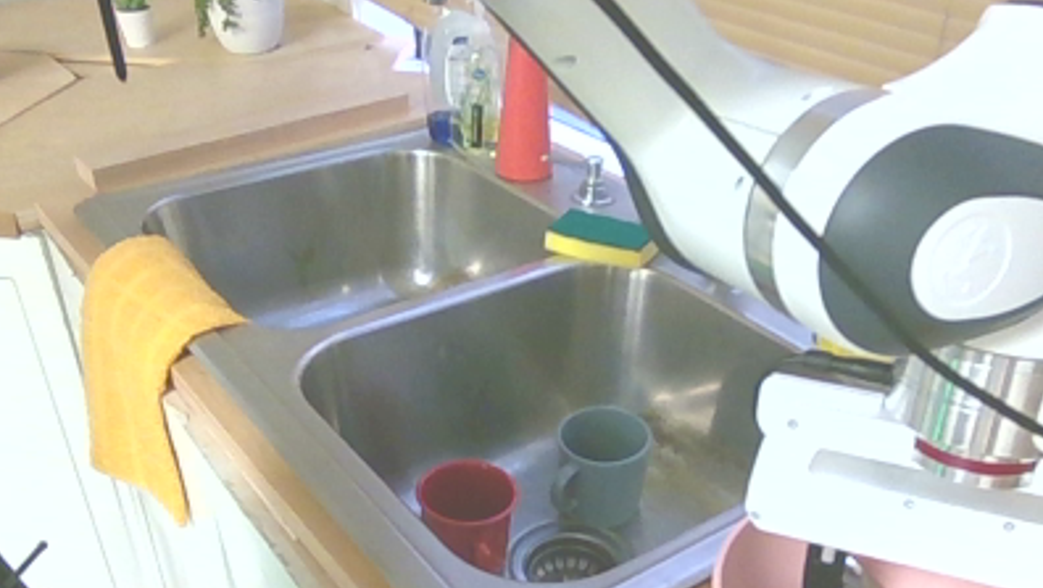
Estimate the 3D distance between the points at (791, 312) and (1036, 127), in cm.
10.6
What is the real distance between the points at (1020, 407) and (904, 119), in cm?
14.2
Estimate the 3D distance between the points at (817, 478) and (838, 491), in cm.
1.2
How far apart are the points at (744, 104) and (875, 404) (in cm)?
15.9
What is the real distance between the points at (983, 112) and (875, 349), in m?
0.090
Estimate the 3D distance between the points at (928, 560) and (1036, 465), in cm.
6.9
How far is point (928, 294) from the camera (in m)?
0.364
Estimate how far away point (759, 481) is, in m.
0.522
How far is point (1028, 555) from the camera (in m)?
0.476
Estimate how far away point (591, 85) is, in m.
0.419
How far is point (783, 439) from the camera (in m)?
0.507
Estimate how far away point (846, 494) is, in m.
0.504
